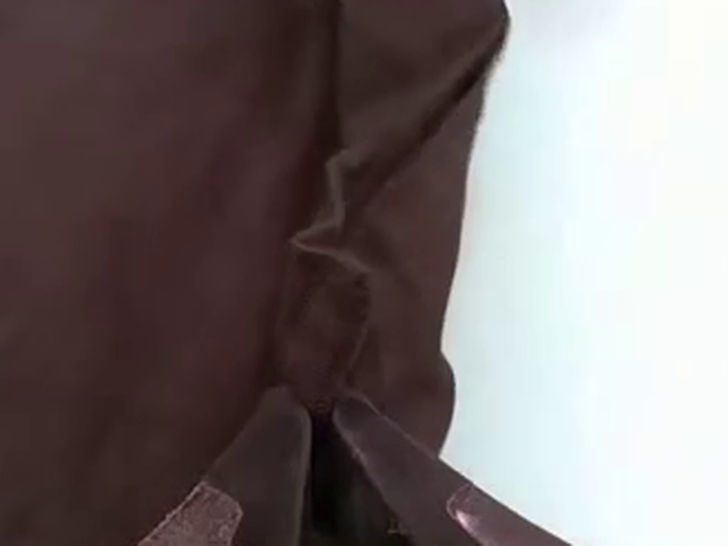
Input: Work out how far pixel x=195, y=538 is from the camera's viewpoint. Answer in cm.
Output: 6.1 centimeters
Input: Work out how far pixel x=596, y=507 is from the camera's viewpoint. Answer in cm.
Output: 19.4 centimeters
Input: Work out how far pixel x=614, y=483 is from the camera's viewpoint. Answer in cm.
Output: 19.8 centimeters
